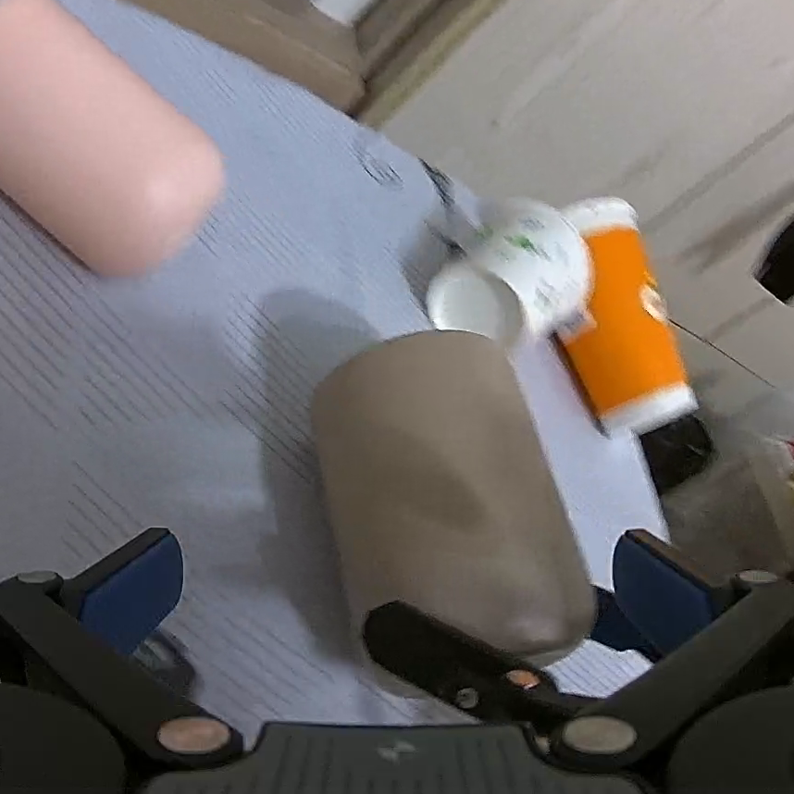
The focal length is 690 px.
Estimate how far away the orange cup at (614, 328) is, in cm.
41.5
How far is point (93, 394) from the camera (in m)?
0.201
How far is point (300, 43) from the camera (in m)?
0.607
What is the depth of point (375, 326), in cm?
31.4
